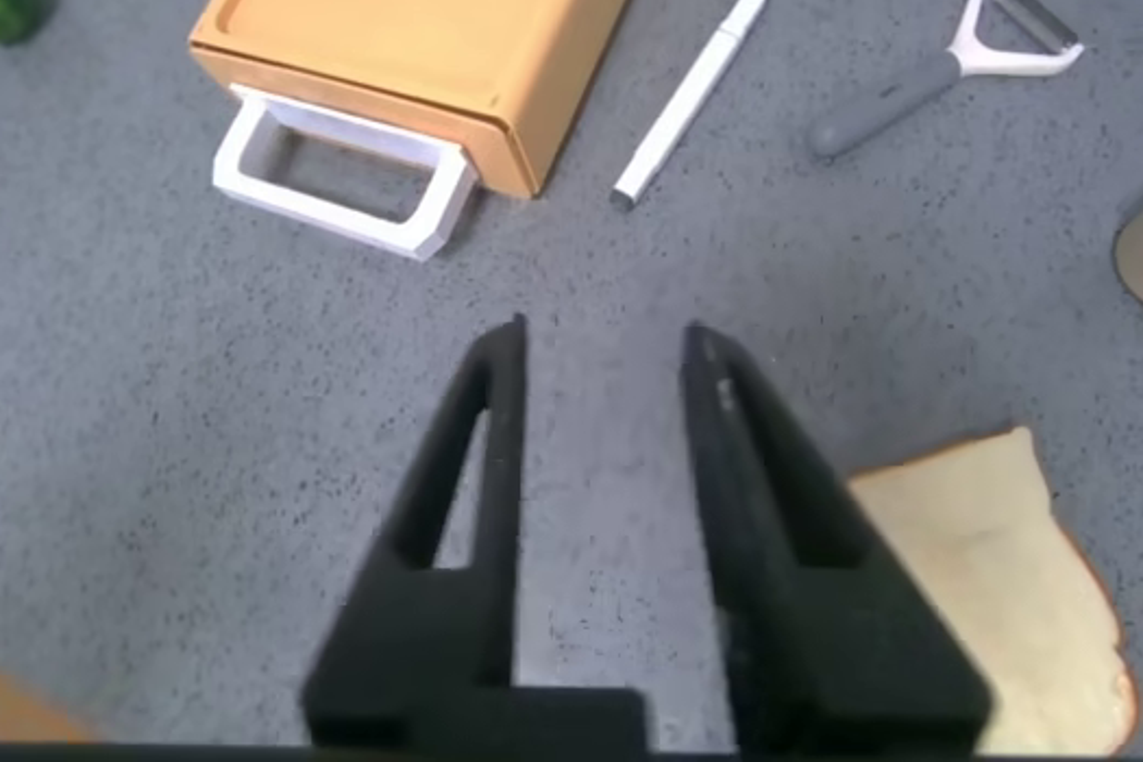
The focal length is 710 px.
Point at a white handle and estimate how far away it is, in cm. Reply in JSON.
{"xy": [266, 116], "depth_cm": 40.5}
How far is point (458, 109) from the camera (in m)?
0.332
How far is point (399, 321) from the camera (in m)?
0.395
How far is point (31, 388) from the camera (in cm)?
43.2
